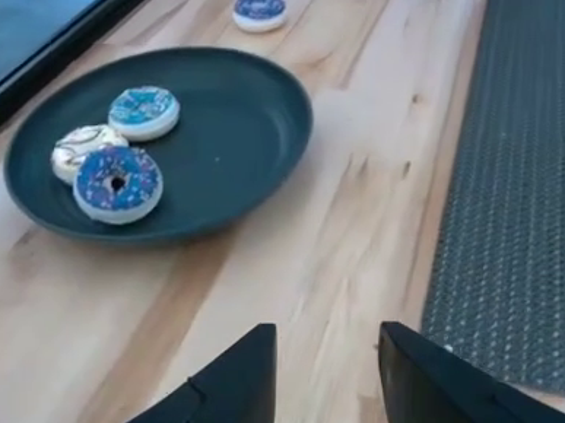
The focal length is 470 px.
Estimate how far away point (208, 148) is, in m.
0.316
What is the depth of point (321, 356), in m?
0.221
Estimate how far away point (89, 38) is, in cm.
43.4
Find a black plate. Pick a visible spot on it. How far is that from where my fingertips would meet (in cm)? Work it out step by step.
Where the fingertips would meet: pixel (332, 348), depth ≈ 11.0 cm
Black plate: pixel (241, 129), depth ≈ 32.4 cm
Forward = object depth − fingertip depth = 32.4 − 11.0 = 21.4 cm
Right of the fingertips ≈ -4.2 cm
Down from the fingertips ≈ -11.3 cm
Total distance = √(forward² + right² + down²) = √(21.4² + (-4.2)² + (-11.3)²) = 24.6 cm
